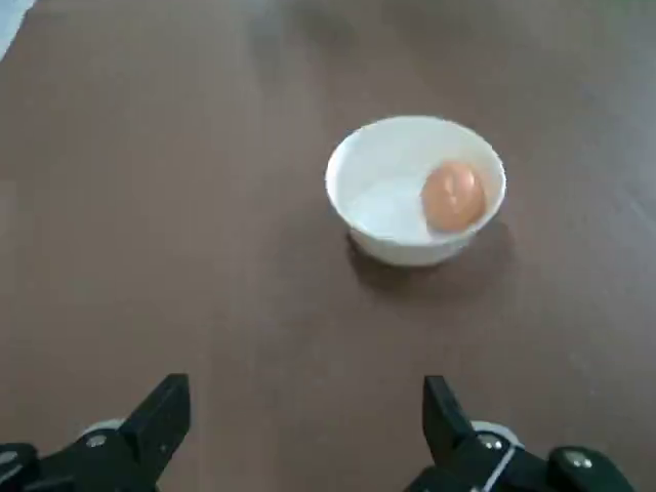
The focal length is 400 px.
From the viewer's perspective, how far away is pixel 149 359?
0.27 m

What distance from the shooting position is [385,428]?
0.23 m

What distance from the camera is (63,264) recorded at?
0.32 meters

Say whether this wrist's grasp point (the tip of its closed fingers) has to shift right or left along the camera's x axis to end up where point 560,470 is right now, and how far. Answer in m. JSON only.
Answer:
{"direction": "right", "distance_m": 0.059}

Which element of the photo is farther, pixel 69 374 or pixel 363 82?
pixel 363 82

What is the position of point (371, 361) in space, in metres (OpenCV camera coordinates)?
(0.026, 0.069, 0.249)

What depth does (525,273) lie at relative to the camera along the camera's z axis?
0.27 m

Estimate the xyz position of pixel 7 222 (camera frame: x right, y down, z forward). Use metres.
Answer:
(-0.284, -0.025, 0.347)

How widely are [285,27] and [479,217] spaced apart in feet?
1.18

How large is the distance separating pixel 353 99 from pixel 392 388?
276 millimetres

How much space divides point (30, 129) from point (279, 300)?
1.160 ft

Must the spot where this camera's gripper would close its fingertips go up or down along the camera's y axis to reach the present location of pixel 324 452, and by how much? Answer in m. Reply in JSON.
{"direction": "down", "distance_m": 0.063}

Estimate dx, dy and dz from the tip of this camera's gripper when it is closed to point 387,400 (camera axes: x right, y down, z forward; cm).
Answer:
(4.3, 3.8, 8.0)

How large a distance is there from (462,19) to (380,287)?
35.2 cm

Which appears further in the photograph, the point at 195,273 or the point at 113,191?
the point at 113,191

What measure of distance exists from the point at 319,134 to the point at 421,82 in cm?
12.0

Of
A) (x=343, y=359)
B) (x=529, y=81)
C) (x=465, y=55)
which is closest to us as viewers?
(x=343, y=359)

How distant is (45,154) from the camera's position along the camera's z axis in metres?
0.39

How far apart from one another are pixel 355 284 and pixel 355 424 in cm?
9.2

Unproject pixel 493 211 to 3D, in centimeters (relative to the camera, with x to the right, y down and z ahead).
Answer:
(10.4, -2.6, 25.3)

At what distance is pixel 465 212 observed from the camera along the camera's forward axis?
26.7 centimetres

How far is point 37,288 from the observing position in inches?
12.05

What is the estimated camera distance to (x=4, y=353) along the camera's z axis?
279mm

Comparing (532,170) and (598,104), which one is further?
(598,104)

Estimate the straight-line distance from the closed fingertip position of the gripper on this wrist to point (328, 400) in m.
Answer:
0.09

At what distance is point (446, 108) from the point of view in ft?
1.21

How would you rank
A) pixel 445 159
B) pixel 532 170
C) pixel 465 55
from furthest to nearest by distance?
1. pixel 465 55
2. pixel 532 170
3. pixel 445 159
